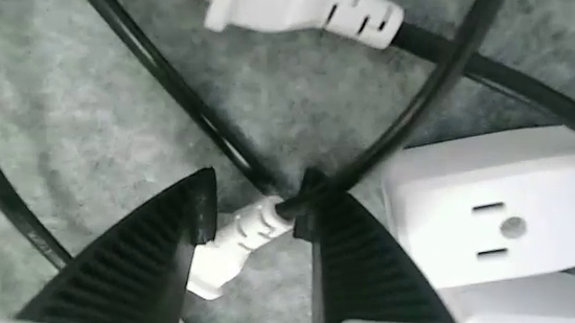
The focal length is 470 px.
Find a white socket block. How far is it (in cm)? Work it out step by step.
Location: (482, 208)
Endpoints: (477, 137), (497, 279)
Span in the image = sqrt((497 - 477)**2 + (279 - 137)**2) = 143 px
Real span ~ 3.3 cm
Distance from the camera = focal length * real span / span in the image = 470 * 3.3 / 143 = 10.8 cm
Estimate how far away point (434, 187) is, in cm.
10.3
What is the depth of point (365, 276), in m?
0.09
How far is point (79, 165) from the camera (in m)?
0.12
